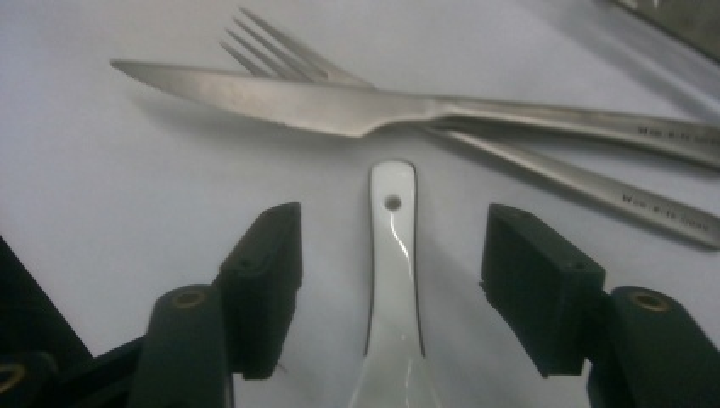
What distance separates the steel table knife located at (340, 102) from the steel fork located at (281, 51)? No need to be exact.

47 millimetres.

Which object, the steel fork located at (281, 51) or the white ceramic spoon located at (391, 281), has more distance to the camera?

The steel fork.

Is the steel table knife located at (340, 102) farther from the camera than the spot at pixel (545, 303)? (Y/N)

Y.

Can you tell how far the spot at pixel (250, 79) is from the camera? No need to be exact.

136 millimetres.

Length of the straight line joining the spot at pixel (551, 140) and the white ceramic spoon located at (391, 281)? No need to be exact.

83 millimetres.

Compute the depth of the spot at pixel (551, 140) in camera coordinates. No need to be exact.

142 millimetres.

What's the range from the camera to the spot at pixel (265, 148)? No need to be exact.

150 millimetres.

